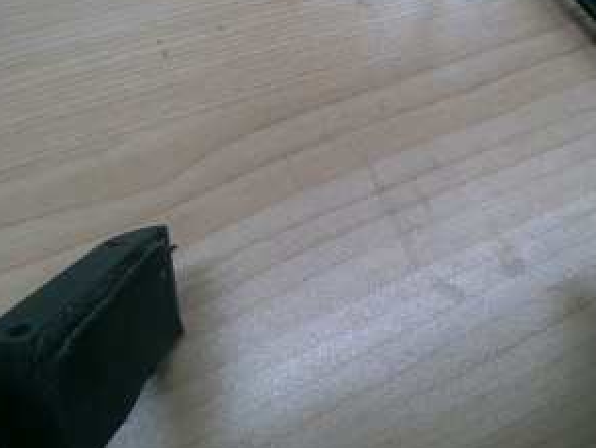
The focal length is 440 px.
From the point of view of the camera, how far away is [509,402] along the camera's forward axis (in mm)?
88

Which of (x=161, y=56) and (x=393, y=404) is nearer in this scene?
(x=393, y=404)

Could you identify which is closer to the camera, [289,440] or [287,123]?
[289,440]

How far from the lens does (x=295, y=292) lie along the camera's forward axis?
0.103 meters

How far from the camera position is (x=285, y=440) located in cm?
9.0

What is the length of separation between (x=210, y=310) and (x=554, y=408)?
7.7 centimetres

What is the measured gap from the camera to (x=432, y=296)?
9.9 centimetres

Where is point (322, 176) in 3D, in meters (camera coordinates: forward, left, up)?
(0.115, -0.007, 0.012)

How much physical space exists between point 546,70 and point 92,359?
0.134 m

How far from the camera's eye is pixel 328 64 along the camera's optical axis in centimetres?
13.2

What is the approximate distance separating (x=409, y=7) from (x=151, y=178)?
97 mm

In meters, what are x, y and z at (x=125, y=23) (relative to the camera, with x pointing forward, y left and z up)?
(0.147, 0.055, 0.065)

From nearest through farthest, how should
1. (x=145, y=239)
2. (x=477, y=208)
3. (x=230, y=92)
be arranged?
(x=145, y=239) < (x=477, y=208) < (x=230, y=92)

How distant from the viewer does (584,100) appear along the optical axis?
117 millimetres

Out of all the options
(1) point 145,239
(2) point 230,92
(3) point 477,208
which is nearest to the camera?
(1) point 145,239

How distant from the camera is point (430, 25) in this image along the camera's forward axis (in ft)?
0.442

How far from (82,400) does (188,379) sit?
36 mm

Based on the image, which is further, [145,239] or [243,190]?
[243,190]

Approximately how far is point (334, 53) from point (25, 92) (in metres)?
0.092

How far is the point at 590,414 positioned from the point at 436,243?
4.7 cm

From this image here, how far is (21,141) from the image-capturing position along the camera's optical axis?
0.423 feet

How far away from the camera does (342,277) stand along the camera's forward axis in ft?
0.338

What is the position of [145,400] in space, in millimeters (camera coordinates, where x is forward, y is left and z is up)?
(96, 32, -37)
